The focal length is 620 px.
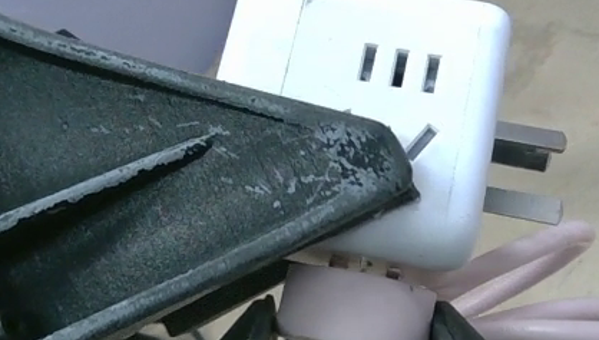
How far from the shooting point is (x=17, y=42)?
11.2 centimetres

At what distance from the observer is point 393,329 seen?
0.400 feet

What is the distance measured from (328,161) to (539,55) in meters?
0.41

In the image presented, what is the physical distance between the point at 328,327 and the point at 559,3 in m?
0.45

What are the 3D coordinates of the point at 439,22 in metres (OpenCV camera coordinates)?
(0.028, -0.029, 0.123)

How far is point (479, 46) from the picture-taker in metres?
0.12

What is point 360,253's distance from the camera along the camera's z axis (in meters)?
0.12

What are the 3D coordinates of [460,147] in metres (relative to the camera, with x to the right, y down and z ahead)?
(0.031, -0.004, 0.118)

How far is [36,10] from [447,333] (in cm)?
59.0

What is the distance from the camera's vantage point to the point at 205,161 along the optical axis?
0.11m

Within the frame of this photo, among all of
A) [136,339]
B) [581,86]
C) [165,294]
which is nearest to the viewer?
[165,294]

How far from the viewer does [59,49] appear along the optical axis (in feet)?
0.36

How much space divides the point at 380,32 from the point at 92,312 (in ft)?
0.24

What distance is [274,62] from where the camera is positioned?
0.12 metres

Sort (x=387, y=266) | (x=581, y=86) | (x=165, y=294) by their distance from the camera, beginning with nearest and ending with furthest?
1. (x=165, y=294)
2. (x=387, y=266)
3. (x=581, y=86)

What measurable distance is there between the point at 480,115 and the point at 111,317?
75mm

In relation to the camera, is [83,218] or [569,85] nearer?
[83,218]

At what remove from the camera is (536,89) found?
1.445 feet

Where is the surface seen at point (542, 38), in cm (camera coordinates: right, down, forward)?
(19.0, -10.3, 47.4)

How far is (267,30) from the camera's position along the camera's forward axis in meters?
0.13

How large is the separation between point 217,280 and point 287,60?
1.83 inches

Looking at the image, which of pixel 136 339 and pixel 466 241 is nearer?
pixel 466 241
